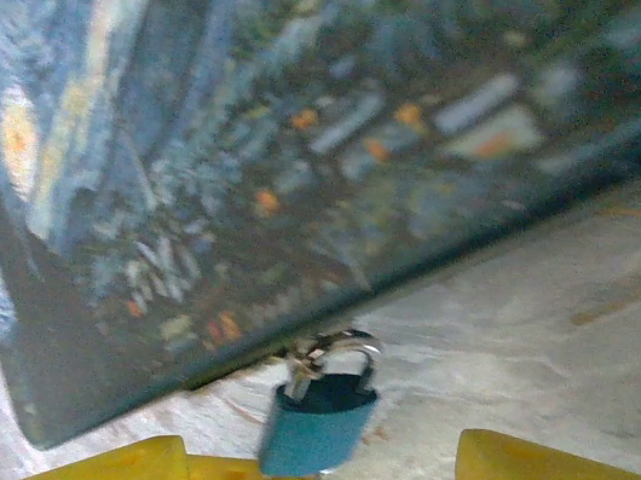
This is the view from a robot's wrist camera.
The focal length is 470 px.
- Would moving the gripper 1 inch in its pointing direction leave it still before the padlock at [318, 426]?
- No.
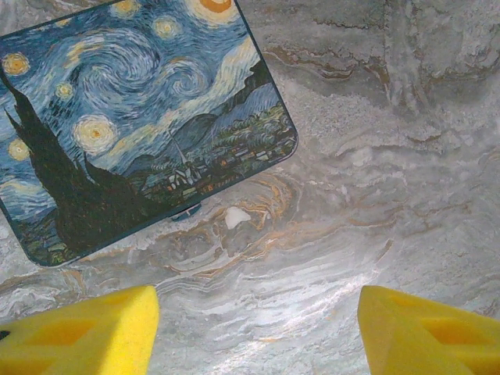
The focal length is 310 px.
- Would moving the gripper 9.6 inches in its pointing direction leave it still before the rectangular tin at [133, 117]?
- No.
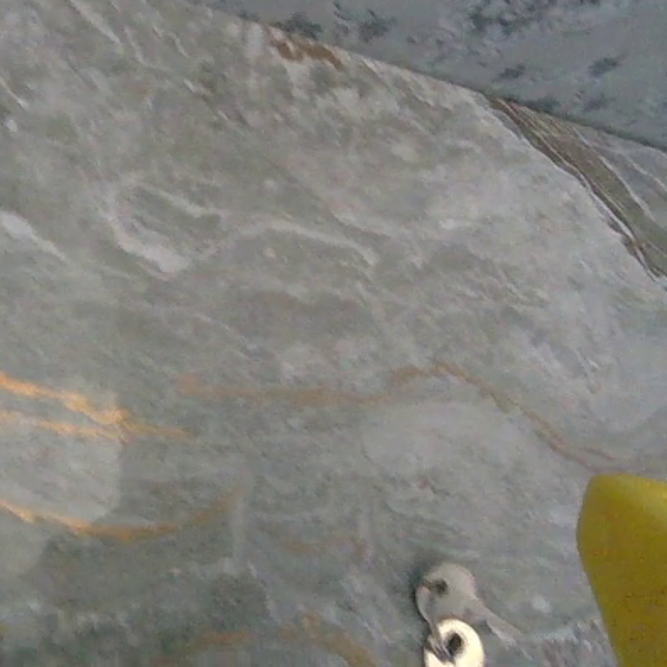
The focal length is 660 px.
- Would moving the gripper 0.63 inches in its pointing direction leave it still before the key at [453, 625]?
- Yes.
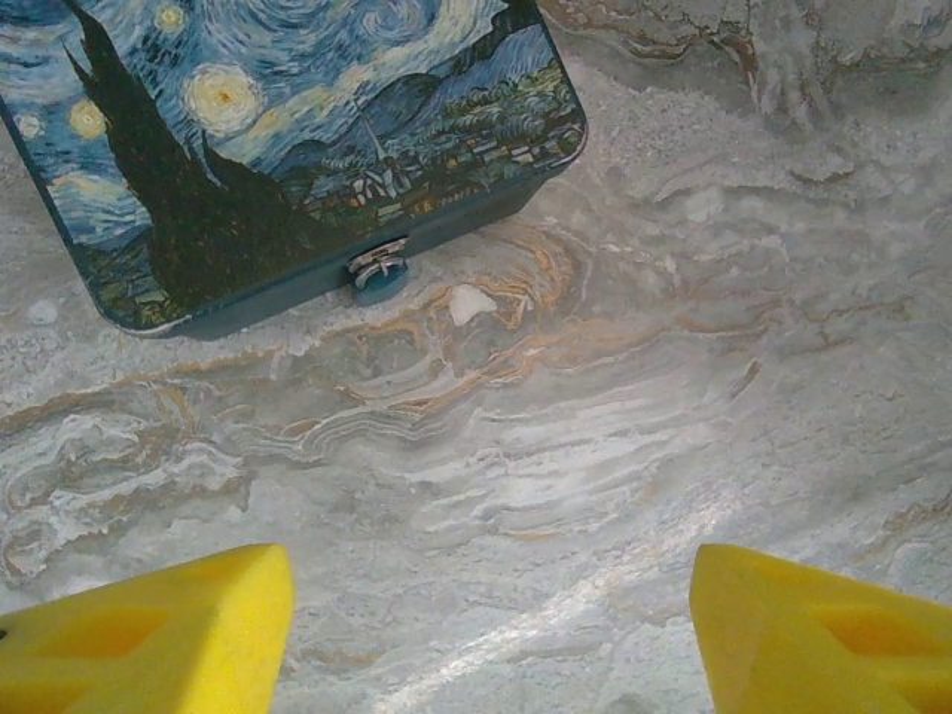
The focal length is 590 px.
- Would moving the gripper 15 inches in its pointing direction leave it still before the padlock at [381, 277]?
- No.
